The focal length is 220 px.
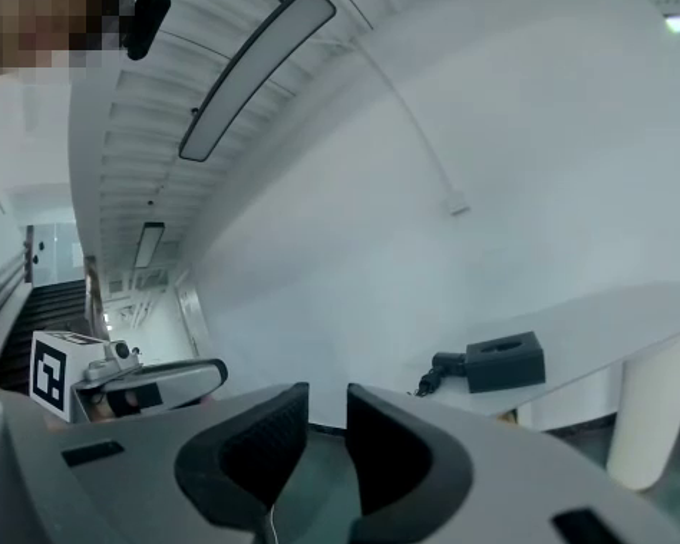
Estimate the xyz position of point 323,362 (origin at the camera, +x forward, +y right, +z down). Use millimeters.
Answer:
(1446, -112, 637)

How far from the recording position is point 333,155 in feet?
3.991

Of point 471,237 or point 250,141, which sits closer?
point 471,237

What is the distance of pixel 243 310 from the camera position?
192.9 cm

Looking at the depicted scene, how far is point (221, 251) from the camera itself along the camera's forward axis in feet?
6.653

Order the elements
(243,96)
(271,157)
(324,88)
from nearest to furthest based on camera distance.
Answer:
1. (243,96)
2. (324,88)
3. (271,157)

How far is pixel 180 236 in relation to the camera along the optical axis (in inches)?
101.77

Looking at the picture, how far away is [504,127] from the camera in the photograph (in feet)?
2.445

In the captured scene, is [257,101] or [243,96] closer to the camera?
[243,96]

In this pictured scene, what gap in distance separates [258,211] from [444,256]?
1373 millimetres

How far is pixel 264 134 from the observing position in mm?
1524

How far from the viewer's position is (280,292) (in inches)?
62.72

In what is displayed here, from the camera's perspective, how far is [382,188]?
109.0 centimetres

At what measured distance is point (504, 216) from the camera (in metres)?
0.811

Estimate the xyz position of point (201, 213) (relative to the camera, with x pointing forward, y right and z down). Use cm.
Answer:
(221.7, -160.6, -70.8)

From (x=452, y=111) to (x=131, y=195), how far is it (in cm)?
255.3

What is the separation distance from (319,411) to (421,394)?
1310 millimetres

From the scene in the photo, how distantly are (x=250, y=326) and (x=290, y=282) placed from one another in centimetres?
76.1

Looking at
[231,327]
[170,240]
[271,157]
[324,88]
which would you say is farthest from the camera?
[170,240]

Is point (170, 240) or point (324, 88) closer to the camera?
point (324, 88)

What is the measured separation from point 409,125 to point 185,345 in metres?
4.308

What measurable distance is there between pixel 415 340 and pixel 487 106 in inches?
47.05

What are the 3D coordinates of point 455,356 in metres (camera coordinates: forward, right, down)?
(0.610, 0.364, 0.260)
